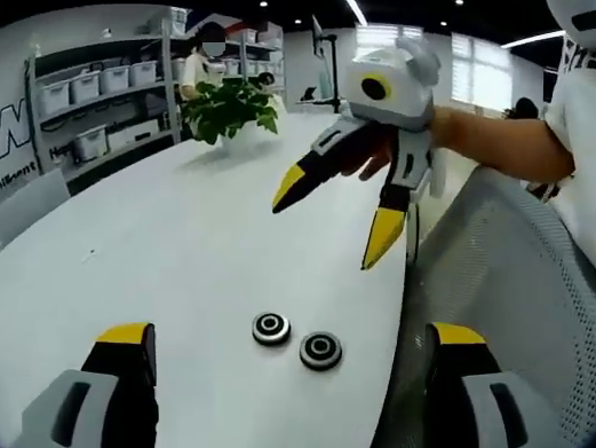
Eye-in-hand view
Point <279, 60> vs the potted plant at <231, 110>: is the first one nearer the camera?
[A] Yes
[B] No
[B]
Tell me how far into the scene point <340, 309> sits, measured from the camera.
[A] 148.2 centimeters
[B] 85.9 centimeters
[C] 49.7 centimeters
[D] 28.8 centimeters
[D]
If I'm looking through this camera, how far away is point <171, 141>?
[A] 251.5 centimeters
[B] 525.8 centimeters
[A]
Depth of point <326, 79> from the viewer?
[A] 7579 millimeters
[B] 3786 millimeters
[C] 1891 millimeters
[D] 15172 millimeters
[C]
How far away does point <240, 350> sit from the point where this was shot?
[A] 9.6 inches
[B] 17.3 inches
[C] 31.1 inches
[A]
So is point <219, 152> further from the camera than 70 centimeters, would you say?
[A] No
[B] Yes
[B]
